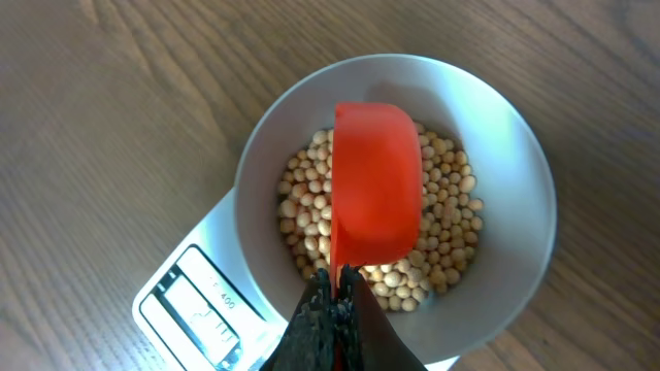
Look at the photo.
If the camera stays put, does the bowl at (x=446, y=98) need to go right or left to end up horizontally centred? Left
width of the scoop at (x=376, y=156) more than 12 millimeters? Yes
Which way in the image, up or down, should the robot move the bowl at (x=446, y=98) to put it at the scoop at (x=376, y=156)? Down
